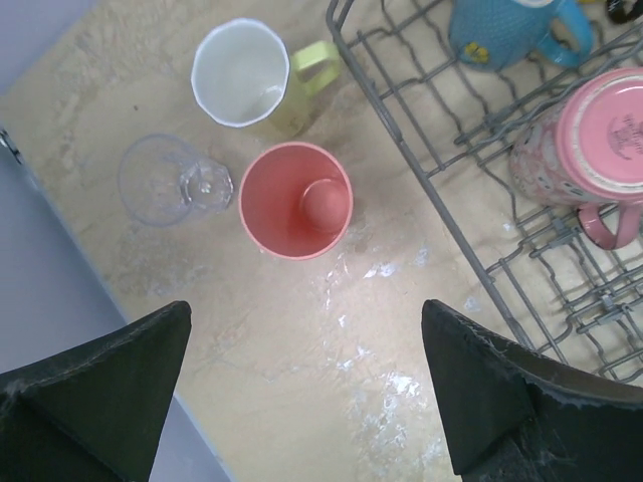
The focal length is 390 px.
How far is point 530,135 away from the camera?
0.32 metres

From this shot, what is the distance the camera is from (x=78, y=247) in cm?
47.2

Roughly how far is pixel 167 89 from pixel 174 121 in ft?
0.12

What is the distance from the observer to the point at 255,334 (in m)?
0.44

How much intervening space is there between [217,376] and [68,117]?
35.5 centimetres

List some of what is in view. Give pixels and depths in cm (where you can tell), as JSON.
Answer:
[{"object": "lime-yellow cup", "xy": [241, 71], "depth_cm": 35.2}, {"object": "wall", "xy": [40, 301], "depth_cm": 42.8}, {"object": "clear glass", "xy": [161, 181]}, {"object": "red cup", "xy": [297, 200], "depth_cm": 40.7}]

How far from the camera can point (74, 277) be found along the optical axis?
0.48 metres

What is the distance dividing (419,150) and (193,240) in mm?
266

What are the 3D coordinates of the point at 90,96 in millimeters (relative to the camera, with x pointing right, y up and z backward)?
(-278, 174, -456)

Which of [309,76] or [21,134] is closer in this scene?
[309,76]

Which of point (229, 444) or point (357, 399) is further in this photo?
point (229, 444)

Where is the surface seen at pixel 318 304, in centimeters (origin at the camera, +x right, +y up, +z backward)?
(-0.8, -6.5, -42.1)

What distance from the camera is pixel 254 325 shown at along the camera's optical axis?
17.18 inches

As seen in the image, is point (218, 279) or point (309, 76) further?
point (218, 279)

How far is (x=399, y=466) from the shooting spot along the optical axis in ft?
1.37

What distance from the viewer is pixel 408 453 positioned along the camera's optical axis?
16.31 inches

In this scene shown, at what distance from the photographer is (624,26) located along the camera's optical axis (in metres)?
0.35

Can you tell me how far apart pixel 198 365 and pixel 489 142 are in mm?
396
